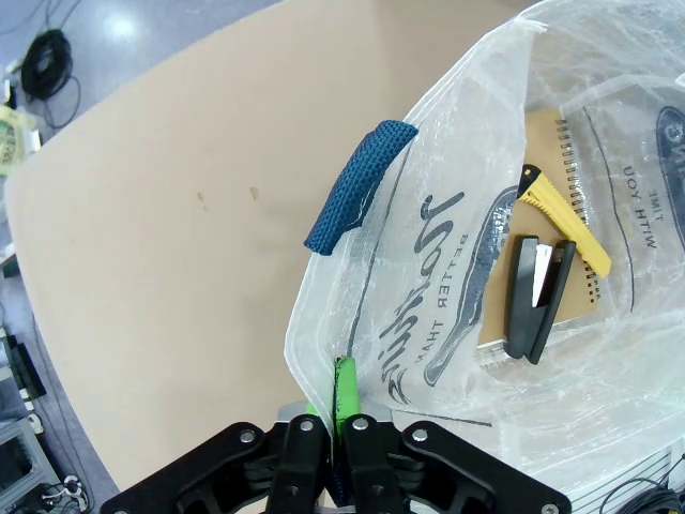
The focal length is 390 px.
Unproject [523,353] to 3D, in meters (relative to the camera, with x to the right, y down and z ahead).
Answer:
(0.163, 0.076, 0.302)

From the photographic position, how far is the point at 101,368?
0.40 metres

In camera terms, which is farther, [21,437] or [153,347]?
[21,437]

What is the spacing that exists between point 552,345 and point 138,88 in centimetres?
49.3

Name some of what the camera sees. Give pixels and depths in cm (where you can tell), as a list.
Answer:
- black stapler [535, 295]: 29.3 cm
- brown spiral notebook [546, 150]: 28.9 cm
- yellow knife [562, 220]
- navy handle [359, 182]

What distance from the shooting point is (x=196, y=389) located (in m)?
0.39

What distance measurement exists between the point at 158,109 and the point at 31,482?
1.76m

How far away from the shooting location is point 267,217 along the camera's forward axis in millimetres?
369

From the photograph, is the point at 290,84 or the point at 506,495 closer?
the point at 506,495

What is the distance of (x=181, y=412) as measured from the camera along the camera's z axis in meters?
0.40

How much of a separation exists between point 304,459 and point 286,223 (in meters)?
0.30

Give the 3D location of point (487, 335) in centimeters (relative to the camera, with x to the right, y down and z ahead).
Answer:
(13.3, 6.1, 31.6)

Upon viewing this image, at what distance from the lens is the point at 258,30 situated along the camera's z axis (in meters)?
0.35

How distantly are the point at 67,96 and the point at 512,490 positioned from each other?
1.75 meters

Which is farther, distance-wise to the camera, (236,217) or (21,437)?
(21,437)

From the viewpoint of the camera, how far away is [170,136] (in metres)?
0.36

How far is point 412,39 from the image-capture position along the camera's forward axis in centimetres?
34.0

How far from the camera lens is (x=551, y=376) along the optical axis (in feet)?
0.96
